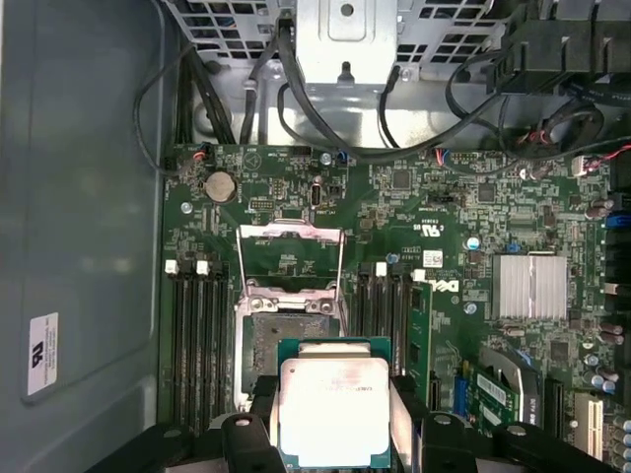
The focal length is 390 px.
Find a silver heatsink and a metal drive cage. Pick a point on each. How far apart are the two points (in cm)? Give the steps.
Silver heatsink: at (532, 285), depth ≈ 25.2 cm
Metal drive cage: at (345, 40), depth ≈ 18.6 cm
Gap in the image plane ≈ 17.8 cm
Depth gap = 25.2 - 18.6 = 6.6 cm
Straight-line distance = sqrt(gap in the image plane^2 + depth gap^2) = sqrt(17.8^2 + 6.6^2) = 19.0 cm
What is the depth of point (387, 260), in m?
0.26
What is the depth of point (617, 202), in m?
0.26
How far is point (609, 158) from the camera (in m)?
0.26
